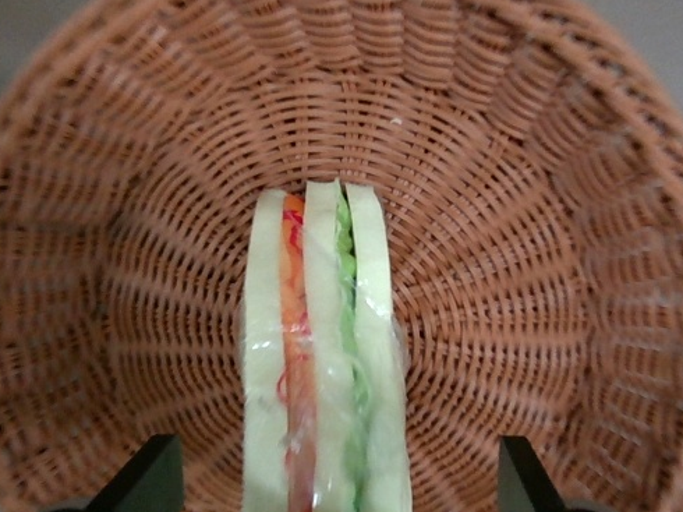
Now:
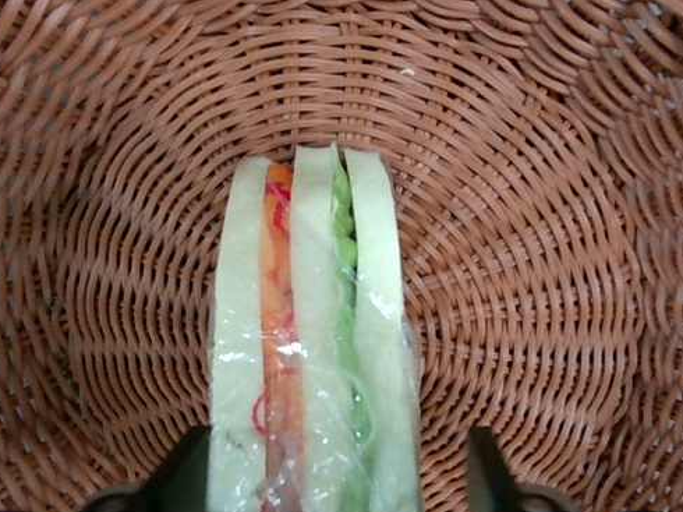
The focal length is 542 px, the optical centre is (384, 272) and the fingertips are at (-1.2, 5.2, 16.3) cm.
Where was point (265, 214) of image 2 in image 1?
[283, 235]
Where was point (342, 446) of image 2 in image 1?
[346, 410]
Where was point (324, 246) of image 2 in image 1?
[330, 260]
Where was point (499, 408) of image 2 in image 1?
[473, 396]
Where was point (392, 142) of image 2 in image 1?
[384, 178]
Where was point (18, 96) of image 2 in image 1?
[84, 141]
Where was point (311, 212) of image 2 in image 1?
[319, 234]
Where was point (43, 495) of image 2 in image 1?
[87, 474]
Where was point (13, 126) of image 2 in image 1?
[77, 164]
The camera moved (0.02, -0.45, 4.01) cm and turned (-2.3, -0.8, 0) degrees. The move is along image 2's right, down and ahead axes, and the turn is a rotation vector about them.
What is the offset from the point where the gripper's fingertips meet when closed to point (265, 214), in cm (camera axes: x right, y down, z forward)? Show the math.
Same point in image 1: (283, 235)
Lens distortion: small
Without the rotation = (283, 235) rotated by (2.3, 0.8, 0) degrees = (290, 213)
Disparity in x = 290 - 265 = 25 px
Pixels from centre = 290 - 384 = -94 px
Depth = (focal length · move right - pixels from centre · move ahead) / disparity = (542 · 0.02 - (-94) · 4.01) / 25 = (10.84 - (-376.94)) / 25 = 387.78 / 25 = 15.5 cm
Right of the camera = (x - centre x) · depth / focal length = (265 - 384) · 15.5 / 542 = -3.4 cm
Down from the camera = (y - centre y) · depth / focal length = (214 - 272) · 15.5 / 542 = -1.7 cm
Offset = (right, down, depth) - fingertips = (-3.4, -1.7, 15.5) - (-1.2, 5.2, 16.3) = (-2.2, -6.9, -0.8) cm
Would closing now pinch that exact spot? no
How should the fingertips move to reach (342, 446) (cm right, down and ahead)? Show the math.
Same point in image 1: (346, 410)
Lens distortion: small
Without the rotation = (346, 410) rotated by (2.3, 0.8, 0) degrees = (354, 387)
Disparity in y = 387 - 446 = -59 px
Pixels from centre = 387 - 272 = 115 px
Depth = (focal length · move down - pixels from centre · move ahead) / disparity = (542 · (-0.45) - 115 · 4.01) / (-59) = (-243.9 - 461.15) / (-59) = -705.05 / (-59) = 11.9 cm
Right of the camera = (x - centre x) · depth / focal length = (342 - 384) · 11.9 / 542 = -0.9 cm
Down from the camera = (y - centre y) · depth / focal length = (446 - 272) · 11.9 / 542 = 3.8 cm
Offset = (right, down, depth) - fingertips = (-0.9, 3.8, 11.9) - (-1.2, 5.2, 16.3) = (0.3, -1.4, -4.4) cm
Would closing now pinch that exact spot? no
